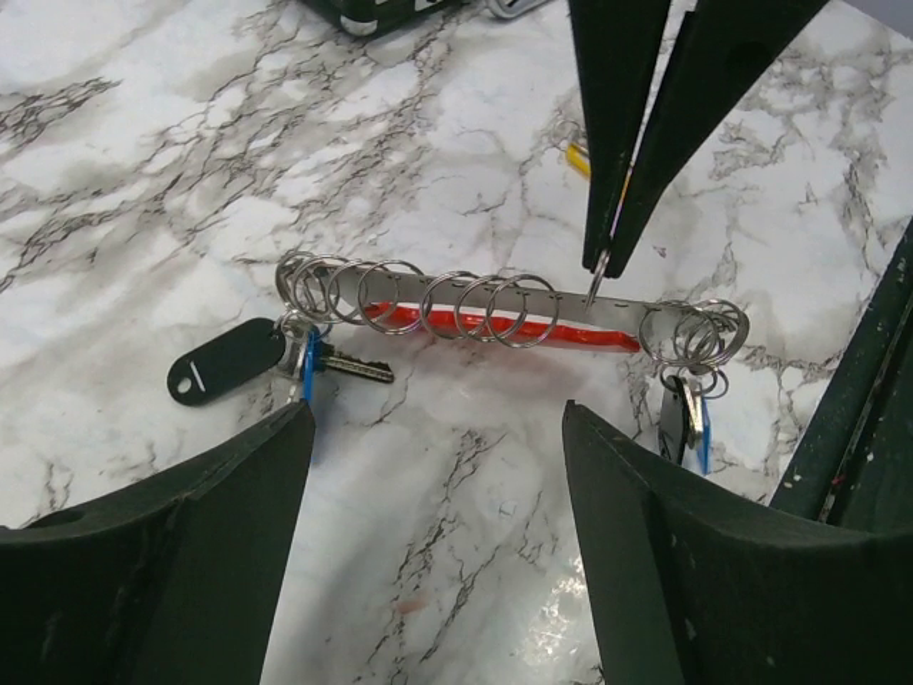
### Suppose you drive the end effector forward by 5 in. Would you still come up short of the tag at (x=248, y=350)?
No

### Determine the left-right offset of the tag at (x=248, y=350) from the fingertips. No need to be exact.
Left by 3 in

